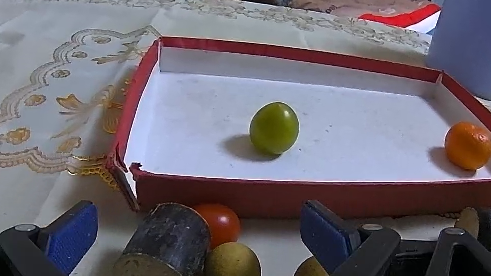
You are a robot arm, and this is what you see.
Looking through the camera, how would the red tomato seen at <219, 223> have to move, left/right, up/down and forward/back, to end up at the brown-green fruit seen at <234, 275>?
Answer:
Right 0.005 m, then down 0.016 m, then back 0.024 m.
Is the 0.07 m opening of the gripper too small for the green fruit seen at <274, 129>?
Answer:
No.
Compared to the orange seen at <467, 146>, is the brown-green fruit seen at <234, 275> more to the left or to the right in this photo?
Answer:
Left.
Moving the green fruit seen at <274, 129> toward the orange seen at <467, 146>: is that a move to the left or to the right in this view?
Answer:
Right.
